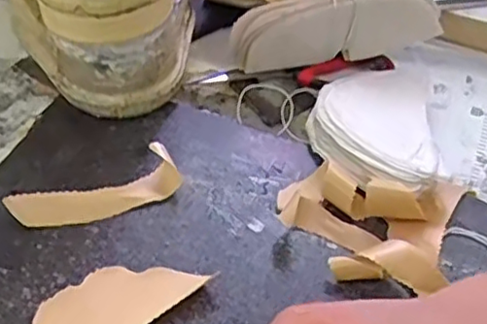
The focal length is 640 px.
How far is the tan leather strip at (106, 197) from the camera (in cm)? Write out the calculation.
Opposite edges: (17, 220), (174, 163)
True size ≈ 11.5 cm
Apparent size = √((174 - 17)² + (220 - 163)²) = 167 px
Depth = focal length · true size / apparent size = 640 · 11.5 / 167 = 44.1 cm
